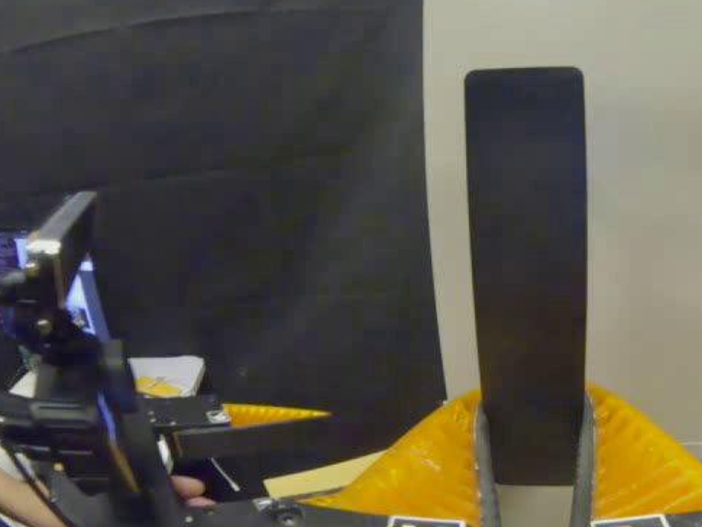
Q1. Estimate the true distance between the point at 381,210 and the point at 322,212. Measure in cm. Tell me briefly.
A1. It comes to 9.2 centimetres.

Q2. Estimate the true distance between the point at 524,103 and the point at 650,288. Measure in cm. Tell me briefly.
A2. It comes to 8.3 centimetres.

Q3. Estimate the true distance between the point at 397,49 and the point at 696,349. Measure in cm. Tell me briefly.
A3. It comes to 69.0 centimetres.

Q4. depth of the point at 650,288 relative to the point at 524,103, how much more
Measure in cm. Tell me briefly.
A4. 3.0 centimetres behind.

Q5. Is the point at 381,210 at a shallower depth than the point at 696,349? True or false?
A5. false

